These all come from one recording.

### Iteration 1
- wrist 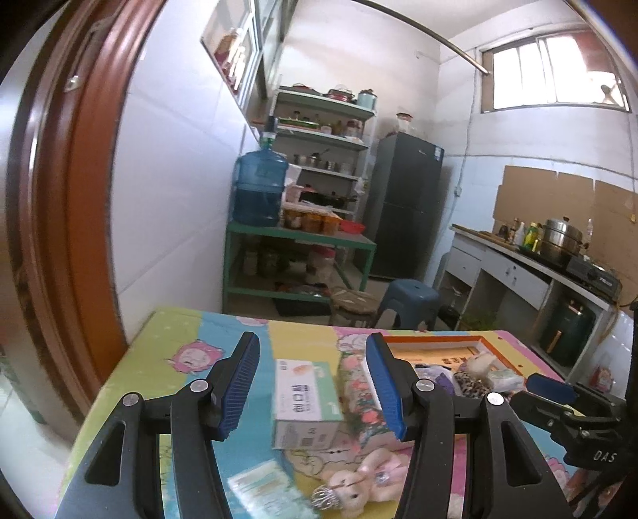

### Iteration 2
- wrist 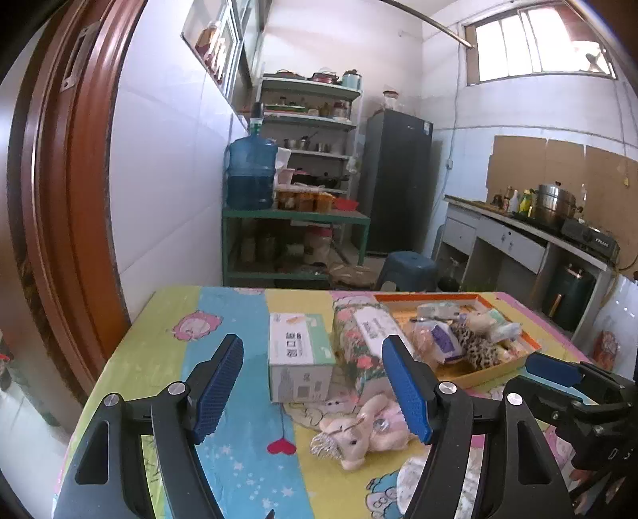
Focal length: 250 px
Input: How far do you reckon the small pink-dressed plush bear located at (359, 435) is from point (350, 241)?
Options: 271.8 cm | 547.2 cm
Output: 271.8 cm
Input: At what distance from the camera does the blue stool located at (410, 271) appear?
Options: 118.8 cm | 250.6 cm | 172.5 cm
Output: 118.8 cm
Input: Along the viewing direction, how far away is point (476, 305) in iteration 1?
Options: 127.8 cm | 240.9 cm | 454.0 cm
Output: 127.8 cm
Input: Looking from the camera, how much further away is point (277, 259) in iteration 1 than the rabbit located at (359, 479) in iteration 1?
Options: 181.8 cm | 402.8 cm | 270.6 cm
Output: 181.8 cm
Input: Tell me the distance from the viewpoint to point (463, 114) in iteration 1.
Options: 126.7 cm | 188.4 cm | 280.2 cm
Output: 188.4 cm
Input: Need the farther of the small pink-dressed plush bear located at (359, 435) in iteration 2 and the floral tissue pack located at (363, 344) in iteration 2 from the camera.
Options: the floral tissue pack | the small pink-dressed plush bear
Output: the floral tissue pack
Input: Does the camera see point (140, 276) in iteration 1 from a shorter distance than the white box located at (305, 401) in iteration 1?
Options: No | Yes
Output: No
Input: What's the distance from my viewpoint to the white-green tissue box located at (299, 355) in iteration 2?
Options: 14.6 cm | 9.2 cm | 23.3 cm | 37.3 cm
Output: 23.3 cm
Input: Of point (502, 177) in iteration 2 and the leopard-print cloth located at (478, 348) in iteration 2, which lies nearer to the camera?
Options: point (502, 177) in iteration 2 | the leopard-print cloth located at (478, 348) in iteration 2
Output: the leopard-print cloth located at (478, 348) in iteration 2
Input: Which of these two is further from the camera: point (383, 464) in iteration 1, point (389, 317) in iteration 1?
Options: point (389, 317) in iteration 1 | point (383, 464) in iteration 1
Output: point (389, 317) in iteration 1
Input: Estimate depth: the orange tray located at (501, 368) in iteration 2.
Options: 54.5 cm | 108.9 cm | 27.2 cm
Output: 27.2 cm
